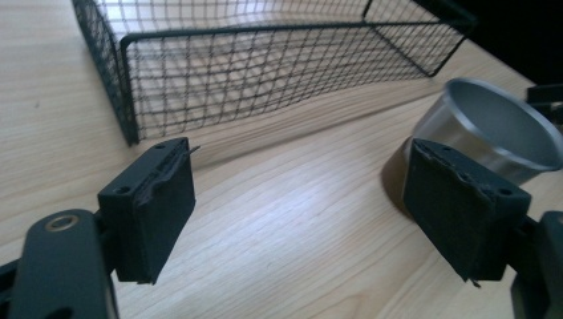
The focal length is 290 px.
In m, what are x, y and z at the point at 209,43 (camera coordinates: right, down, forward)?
(-0.073, -0.117, 0.289)

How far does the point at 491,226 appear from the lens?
2.76 inches

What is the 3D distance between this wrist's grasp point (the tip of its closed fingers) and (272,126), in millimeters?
134

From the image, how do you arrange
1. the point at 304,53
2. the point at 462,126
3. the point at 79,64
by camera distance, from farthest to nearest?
the point at 304,53 > the point at 79,64 > the point at 462,126

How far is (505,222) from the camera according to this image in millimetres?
70

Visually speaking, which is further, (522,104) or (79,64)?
(79,64)

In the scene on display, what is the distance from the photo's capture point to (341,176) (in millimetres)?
225

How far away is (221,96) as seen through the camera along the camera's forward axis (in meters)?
0.245

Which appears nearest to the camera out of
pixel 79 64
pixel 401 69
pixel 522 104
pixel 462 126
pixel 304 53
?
pixel 462 126

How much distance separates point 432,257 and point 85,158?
0.781 feet

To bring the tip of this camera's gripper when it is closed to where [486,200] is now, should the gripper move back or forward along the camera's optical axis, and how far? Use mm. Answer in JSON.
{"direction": "back", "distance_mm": 37}

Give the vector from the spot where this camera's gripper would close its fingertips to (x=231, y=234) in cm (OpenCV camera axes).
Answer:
(-3.5, 4.9, 6.5)

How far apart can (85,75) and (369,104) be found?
0.256 meters

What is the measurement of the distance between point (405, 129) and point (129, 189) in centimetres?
27.3

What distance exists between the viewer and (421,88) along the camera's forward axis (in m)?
0.353

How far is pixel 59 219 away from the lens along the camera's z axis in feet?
0.217

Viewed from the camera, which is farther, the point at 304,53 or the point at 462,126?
the point at 304,53

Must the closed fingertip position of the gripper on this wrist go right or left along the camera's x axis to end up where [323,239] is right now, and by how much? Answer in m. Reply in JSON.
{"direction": "right", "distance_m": 0.022}

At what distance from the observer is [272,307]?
0.154 metres

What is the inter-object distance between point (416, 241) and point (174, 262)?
0.162 m

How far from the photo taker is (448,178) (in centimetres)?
8.4

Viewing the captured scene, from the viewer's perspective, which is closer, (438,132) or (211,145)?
(438,132)

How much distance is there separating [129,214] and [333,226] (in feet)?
0.488

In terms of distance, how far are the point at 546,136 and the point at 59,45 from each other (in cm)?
36.5

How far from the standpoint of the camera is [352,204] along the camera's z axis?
21.1 centimetres

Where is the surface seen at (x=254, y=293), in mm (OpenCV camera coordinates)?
(-15, 72, 156)

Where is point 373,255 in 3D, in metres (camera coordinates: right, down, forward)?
(0.060, 0.063, 0.189)
